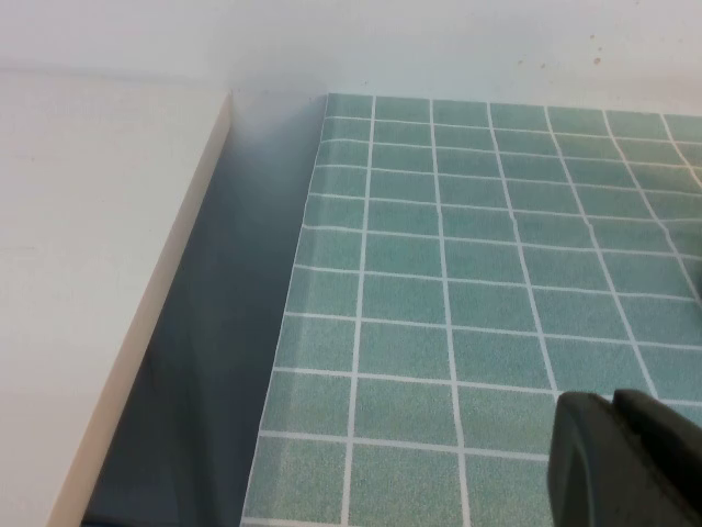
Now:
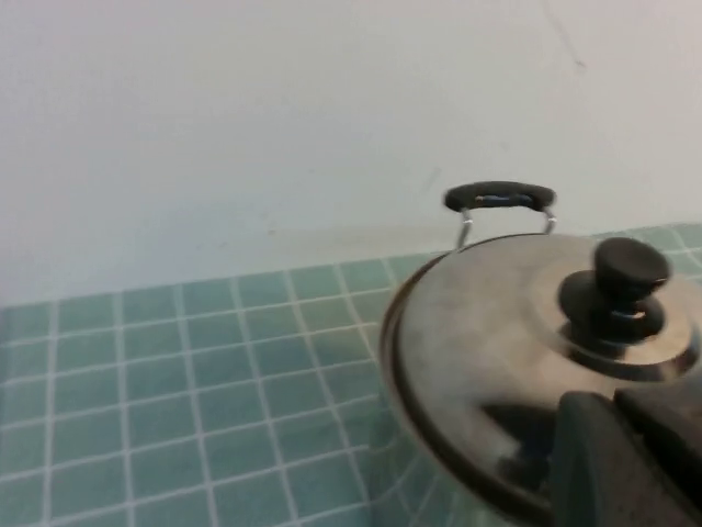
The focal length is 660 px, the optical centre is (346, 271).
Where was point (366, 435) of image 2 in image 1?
[698, 249]
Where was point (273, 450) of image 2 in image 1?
[589, 237]
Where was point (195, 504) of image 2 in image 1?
[505, 252]
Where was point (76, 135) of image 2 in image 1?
out of view
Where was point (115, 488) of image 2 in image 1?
[426, 228]
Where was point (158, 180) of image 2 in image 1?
out of view
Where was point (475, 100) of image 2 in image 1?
out of view
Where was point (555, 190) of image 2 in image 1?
out of view
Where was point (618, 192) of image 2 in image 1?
out of view
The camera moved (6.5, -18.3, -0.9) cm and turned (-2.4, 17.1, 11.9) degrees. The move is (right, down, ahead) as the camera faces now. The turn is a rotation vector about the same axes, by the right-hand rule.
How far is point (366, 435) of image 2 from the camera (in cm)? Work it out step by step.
In image 1: (698, 249)
Lens distortion: small
Without the rotation = (698, 249) rotated by (2.4, -17.1, -11.9) degrees = (463, 179)
Disparity in y = 179 - 435 = -256 px
Pixels from centre = 179 - 271 = -92 px
Depth = (focal length * move down - pixels from centre * move ahead) / disparity = (660 * (-18.3) - (-92) * (-0.9)) / (-256) = (-12078 - 82.8) / (-256) = -12160.8 / (-256) = 47.5 cm
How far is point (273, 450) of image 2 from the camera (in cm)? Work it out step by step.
In image 1: (589, 237)
Lens distortion: small
Without the rotation = (589, 237) rotated by (2.4, -17.1, -11.9) degrees = (370, 185)
Disparity in y = 185 - 450 = -265 px
Pixels from centre = 185 - 271 = -86 px
Depth = (focal length * move down - pixels from centre * move ahead) / disparity = (660 * (-18.3) - (-86) * (-0.9)) / (-265) = (-12078 - 77.4) / (-265) = -12155.4 / (-265) = 45.9 cm
